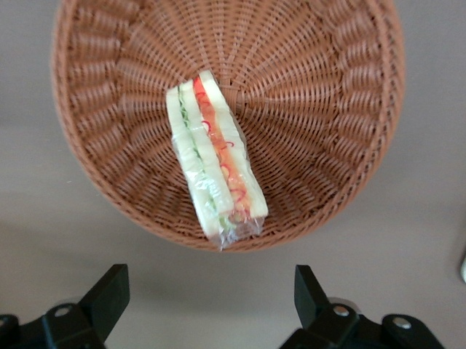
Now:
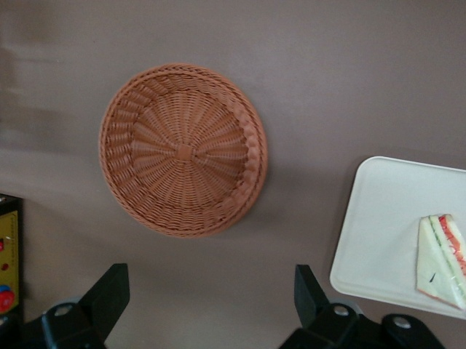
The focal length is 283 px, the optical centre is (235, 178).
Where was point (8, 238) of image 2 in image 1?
out of view
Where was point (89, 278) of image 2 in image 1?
hidden
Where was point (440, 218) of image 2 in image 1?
out of view
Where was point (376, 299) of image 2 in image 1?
out of view
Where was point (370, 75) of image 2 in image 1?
out of view
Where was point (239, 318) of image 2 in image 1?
hidden
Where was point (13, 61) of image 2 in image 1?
out of view
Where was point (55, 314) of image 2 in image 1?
on the gripper
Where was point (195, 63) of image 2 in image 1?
out of view
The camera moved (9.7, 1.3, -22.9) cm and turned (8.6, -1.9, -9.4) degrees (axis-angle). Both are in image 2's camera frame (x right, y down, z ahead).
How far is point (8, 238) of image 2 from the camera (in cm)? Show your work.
In image 1: out of view, so can't triangulate
Depth by eye ≈ 57.9 cm
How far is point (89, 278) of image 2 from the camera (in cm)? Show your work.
In image 1: hidden, so can't triangulate
Depth by eye ≈ 61.9 cm
